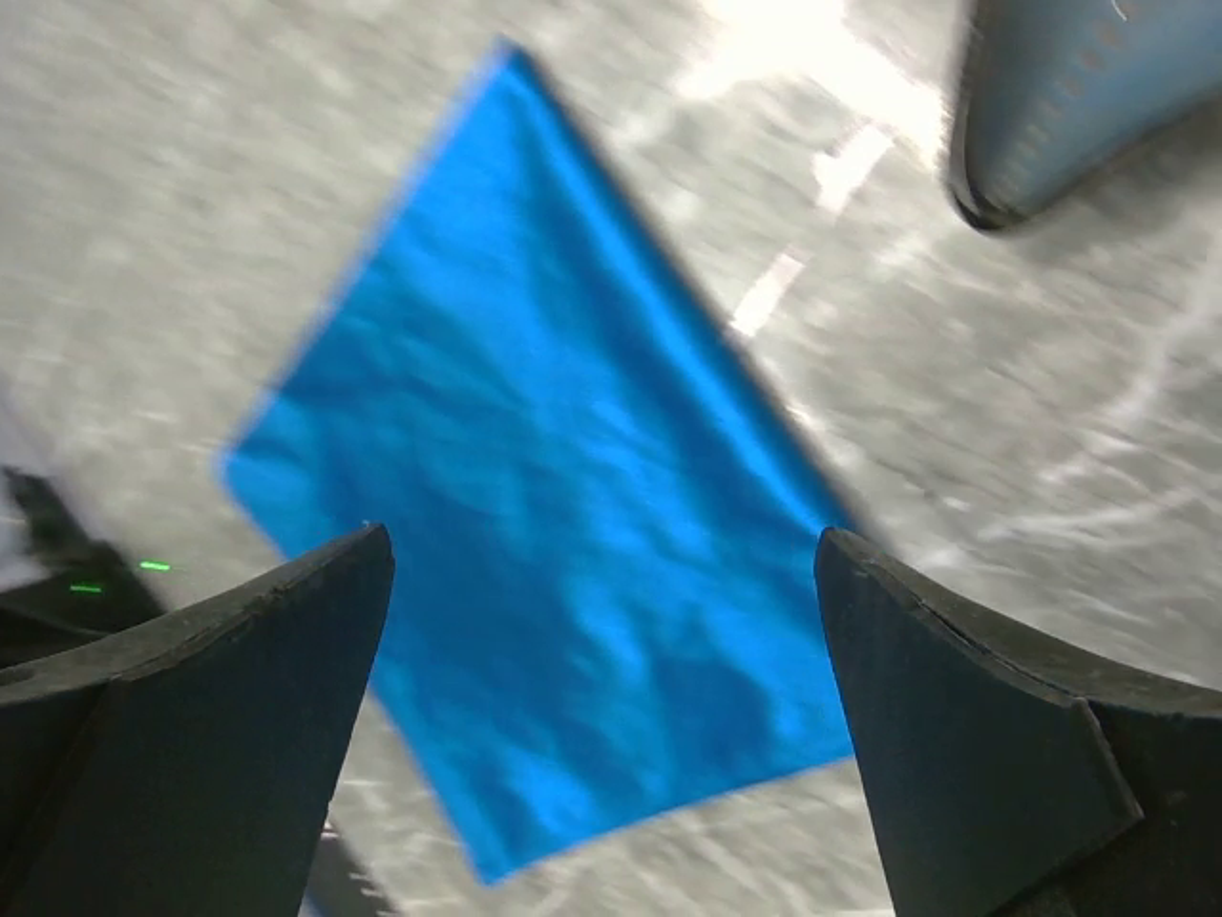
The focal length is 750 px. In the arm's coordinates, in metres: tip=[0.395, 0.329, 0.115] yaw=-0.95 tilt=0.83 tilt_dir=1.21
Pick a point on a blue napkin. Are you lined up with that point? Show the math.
Blue napkin: pixel (520, 392)
Spot straight below the gripper: (776, 457)
Error right in the image ≈ -0.096 m
Error up in the image ≈ 0.013 m
Image right, in the arm's axes = (cos(yaw), sin(yaw)) = (cos(-0.95), sin(-0.95)) = (0.582, -0.813)
Image up, in the arm's axes = (-sin(yaw), cos(yaw)) = (0.813, 0.582)
Move = error right * image right + error up * image up = -0.096 * (0.582, -0.813) + 0.013 * (0.813, 0.582) = (-0.045, 0.086) m
Target = tip + move = (0.395, 0.329) + (-0.045, 0.086) = (0.350, 0.415) m
Distance to move = sqrt((-0.045)^2 + 0.086^2) = 0.097 m
Lined up (within 0.02 m)? 0.097 >= 0.02, so no
